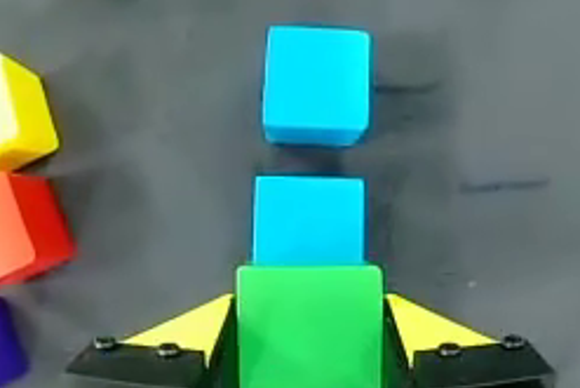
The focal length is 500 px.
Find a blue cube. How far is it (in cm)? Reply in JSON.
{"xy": [315, 104], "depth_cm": 13.9}
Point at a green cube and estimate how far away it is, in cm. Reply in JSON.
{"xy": [308, 320], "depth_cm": 9.5}
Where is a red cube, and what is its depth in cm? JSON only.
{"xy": [8, 226], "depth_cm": 12.5}
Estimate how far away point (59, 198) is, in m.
0.157
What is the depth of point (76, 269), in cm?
15.2
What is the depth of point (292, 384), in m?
0.091
